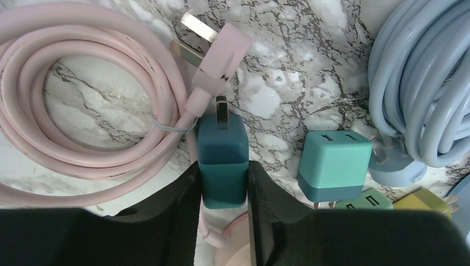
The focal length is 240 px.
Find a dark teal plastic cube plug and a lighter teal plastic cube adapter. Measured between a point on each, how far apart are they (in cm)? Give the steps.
Dark teal plastic cube plug: at (223, 158), depth ≈ 12.4 cm
Lighter teal plastic cube adapter: at (333, 163), depth ≈ 15.6 cm
Difference in the image plane ≈ 7.0 cm
Depth difference = 15.6 - 12.4 = 3.2 cm
Total distance = √(difference in the image plane² + depth difference²) = √(7.0² + 3.2²) = 7.7 cm
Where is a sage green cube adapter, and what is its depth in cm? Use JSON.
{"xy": [368, 198], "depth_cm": 20.0}
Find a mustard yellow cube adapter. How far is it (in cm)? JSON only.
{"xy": [423, 201], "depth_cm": 20.3}
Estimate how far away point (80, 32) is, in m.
0.119
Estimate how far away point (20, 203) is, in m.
0.128
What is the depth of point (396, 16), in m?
0.132
